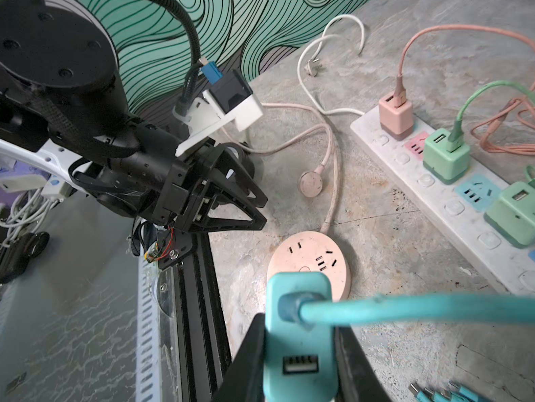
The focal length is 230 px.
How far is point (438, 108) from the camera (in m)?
0.355
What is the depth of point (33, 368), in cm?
38.2
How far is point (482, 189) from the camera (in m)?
0.249
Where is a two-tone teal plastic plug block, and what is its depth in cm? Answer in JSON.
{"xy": [300, 365], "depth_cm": 7.0}
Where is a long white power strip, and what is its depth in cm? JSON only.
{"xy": [496, 261], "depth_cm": 21.5}
